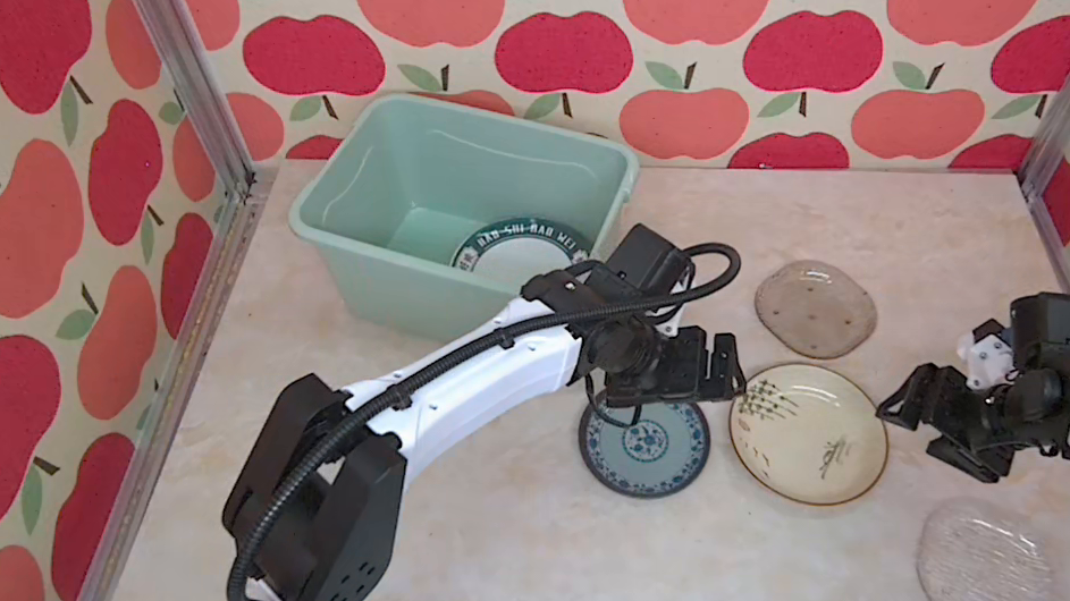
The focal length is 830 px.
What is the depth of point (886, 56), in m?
1.13
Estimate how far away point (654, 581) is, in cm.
86.0
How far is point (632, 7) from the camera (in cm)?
107.0
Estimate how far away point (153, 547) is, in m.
0.89
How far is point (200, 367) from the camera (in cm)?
103.9
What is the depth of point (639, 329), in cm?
73.2
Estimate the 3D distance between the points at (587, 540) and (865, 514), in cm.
30.3
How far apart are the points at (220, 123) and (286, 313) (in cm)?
31.2
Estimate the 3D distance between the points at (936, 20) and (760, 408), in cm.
55.8
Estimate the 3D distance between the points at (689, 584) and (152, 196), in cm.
79.9
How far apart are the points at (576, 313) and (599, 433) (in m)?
0.37
